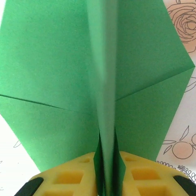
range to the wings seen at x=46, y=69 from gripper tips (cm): 6
